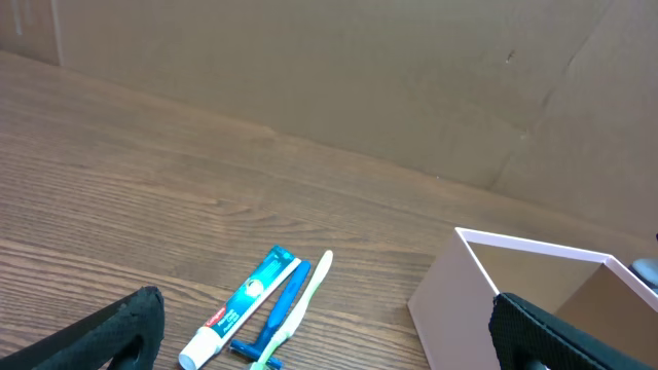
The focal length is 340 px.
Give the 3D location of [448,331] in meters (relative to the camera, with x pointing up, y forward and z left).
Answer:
(-0.119, 0.271, -0.097)

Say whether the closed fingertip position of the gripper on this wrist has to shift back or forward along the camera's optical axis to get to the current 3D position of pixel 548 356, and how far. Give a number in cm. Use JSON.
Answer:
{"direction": "back", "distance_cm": 2.4}

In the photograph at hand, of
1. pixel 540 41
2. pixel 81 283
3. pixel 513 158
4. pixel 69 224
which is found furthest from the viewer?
pixel 513 158

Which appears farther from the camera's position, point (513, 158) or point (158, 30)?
point (513, 158)

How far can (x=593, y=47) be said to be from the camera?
523mm

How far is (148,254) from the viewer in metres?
0.294

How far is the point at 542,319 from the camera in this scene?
75mm

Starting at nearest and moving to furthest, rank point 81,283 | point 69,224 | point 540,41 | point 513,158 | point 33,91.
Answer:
1. point 81,283
2. point 69,224
3. point 33,91
4. point 540,41
5. point 513,158

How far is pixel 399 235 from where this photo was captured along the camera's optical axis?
0.436 m

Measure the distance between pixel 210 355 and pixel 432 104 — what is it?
504 mm

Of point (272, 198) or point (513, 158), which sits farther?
point (513, 158)

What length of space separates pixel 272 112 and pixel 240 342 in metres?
0.424

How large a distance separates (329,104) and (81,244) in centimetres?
40.9

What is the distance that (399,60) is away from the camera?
536 millimetres

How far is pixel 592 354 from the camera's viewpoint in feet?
0.201

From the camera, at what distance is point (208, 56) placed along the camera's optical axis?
537mm

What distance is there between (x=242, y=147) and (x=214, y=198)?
0.144m

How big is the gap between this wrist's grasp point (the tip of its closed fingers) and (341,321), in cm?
21.8

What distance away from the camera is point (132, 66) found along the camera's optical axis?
0.548 m

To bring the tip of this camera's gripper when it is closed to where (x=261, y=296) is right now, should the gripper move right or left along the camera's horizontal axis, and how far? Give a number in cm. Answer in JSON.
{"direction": "left", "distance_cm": 5.6}

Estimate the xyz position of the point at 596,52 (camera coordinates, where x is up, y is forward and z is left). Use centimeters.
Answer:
(21.3, 52.6, -42.5)

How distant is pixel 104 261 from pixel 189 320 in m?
0.092

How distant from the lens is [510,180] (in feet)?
2.130

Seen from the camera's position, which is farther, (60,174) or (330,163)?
(330,163)

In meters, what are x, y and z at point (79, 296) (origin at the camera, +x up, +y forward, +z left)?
(-0.082, 0.244, 0.185)

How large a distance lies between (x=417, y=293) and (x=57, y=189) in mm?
369

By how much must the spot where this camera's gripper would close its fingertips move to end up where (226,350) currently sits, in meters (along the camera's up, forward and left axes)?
(-0.086, 0.146, 0.074)
